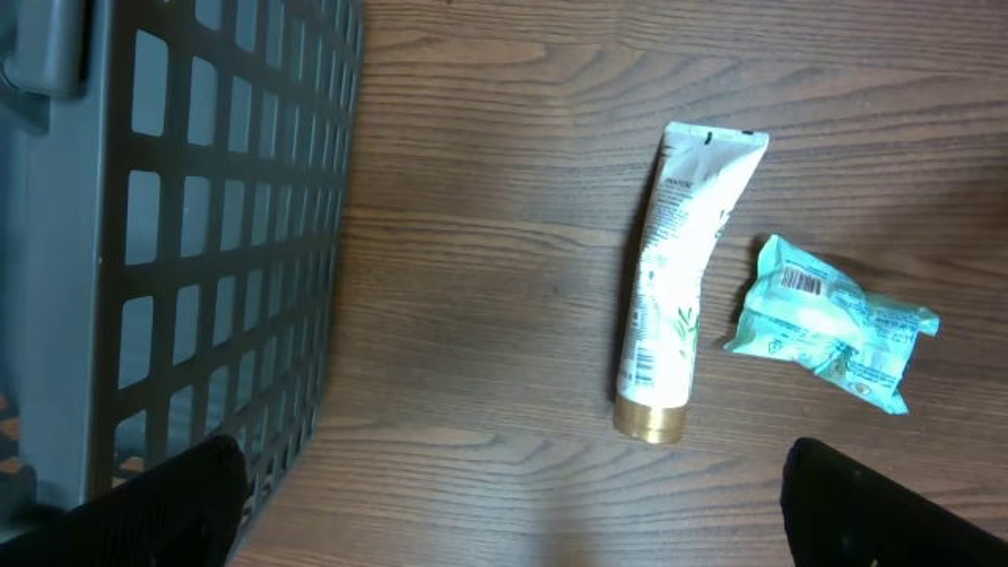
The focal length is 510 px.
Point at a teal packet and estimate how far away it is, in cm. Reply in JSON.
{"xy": [830, 328], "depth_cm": 32.1}
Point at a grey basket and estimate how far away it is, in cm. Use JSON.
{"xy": [174, 202], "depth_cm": 15.4}
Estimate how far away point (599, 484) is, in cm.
39.2
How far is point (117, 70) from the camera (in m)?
0.12
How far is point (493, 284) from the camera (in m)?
0.37
